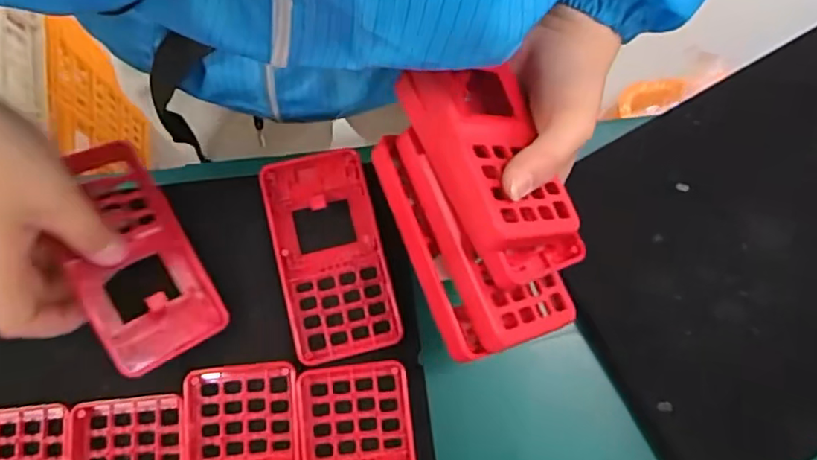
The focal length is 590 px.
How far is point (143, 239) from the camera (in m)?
0.325
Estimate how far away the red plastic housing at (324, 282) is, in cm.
35.9
